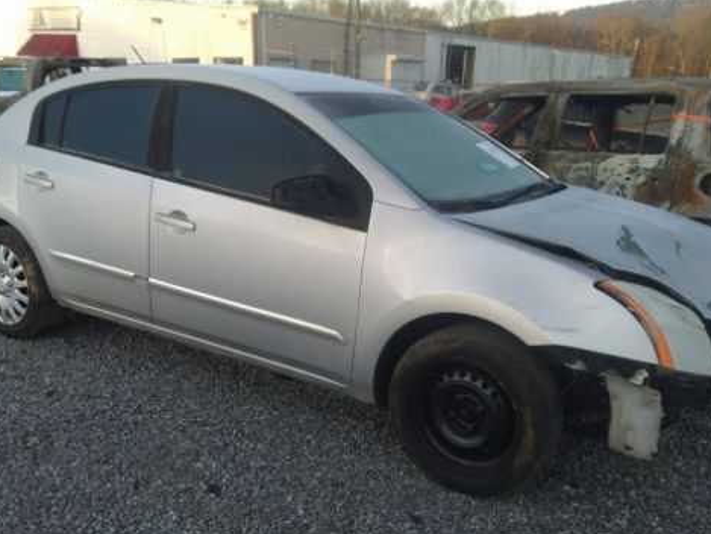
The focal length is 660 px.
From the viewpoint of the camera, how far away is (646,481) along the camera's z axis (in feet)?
9.13

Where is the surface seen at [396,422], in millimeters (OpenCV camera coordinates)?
(170, 647, 2727)

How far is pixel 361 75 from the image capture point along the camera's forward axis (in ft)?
130

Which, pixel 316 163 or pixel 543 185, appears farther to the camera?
pixel 543 185

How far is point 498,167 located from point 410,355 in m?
1.31

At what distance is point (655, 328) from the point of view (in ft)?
7.47

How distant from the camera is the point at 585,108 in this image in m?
5.53

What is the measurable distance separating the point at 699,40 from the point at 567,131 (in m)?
70.6

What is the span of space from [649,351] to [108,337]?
3.14 m

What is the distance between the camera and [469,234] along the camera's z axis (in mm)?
2575

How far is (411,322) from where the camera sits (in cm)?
263

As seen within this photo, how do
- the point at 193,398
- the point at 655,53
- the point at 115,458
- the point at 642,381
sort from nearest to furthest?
the point at 642,381, the point at 115,458, the point at 193,398, the point at 655,53

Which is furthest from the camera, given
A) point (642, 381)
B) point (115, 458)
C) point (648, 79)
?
point (648, 79)

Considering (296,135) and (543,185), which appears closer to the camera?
(296,135)

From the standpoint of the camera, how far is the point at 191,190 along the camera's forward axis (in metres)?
3.10

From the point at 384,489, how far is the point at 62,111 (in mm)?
2694

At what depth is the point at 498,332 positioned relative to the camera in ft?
8.07

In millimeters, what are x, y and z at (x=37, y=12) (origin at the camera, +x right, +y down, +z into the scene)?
(-16620, -13235, 34800)

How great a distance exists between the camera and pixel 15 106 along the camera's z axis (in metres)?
3.94

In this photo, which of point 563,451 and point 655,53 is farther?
point 655,53

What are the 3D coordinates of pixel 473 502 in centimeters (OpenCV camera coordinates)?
(47, 94, 260)

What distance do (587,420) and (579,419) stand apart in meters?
0.03

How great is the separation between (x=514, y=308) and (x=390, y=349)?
576mm
